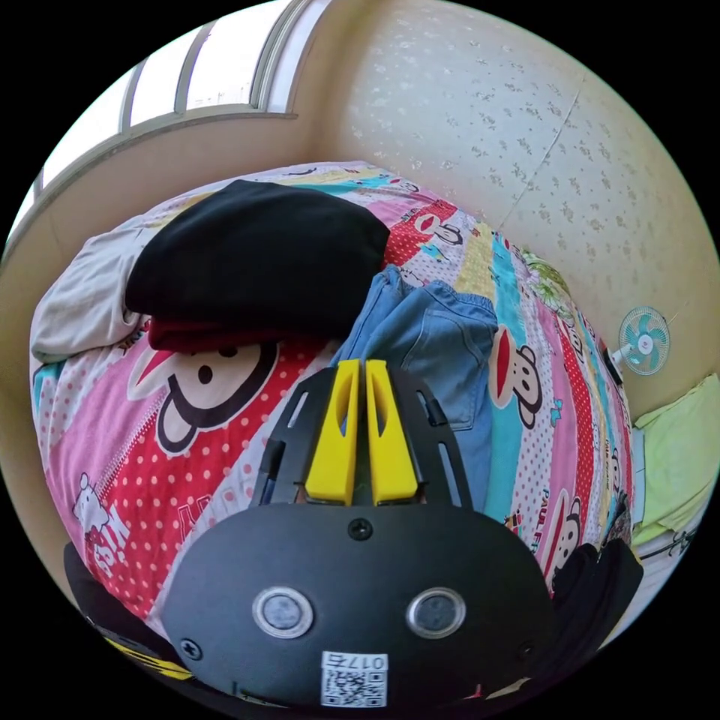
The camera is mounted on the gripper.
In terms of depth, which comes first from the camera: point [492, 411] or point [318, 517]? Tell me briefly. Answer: Point [318, 517], it seems.
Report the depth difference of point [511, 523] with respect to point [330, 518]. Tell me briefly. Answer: Looks like 15.1 cm.
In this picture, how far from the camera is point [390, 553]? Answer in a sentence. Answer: The depth is 3.9 cm.
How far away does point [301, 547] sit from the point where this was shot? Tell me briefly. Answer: Somewhere near 4.0 cm.
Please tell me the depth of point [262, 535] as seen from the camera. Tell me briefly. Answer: About 4.1 cm from the camera.
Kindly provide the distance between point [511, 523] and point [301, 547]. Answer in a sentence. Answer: It's about 32.2 cm.
